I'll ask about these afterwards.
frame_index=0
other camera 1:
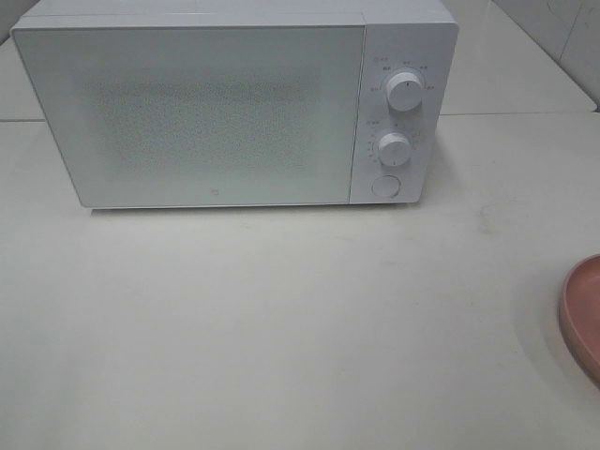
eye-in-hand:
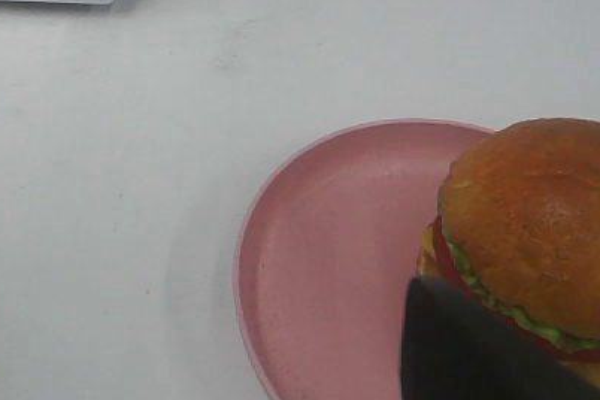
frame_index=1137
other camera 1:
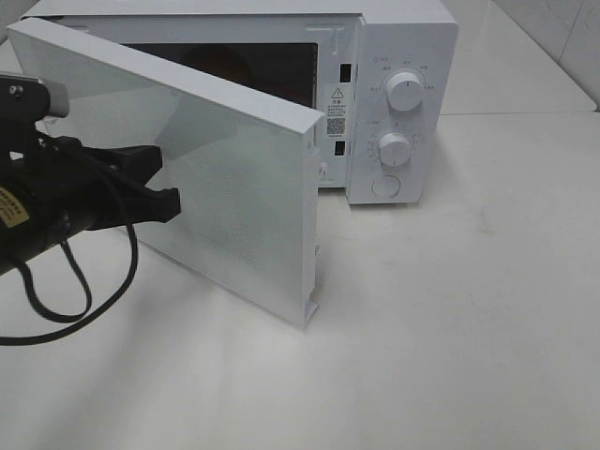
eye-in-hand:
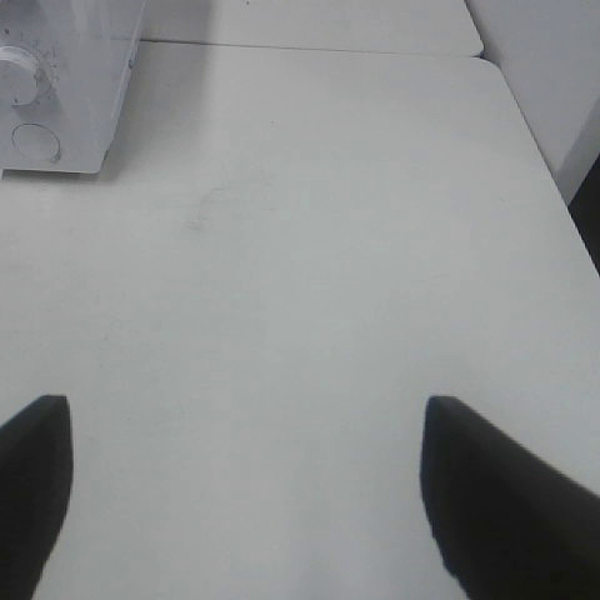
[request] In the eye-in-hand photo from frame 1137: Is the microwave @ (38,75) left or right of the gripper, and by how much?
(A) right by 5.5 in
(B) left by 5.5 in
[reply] (B)
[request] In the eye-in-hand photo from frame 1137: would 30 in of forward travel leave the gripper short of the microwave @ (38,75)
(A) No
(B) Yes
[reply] (A)
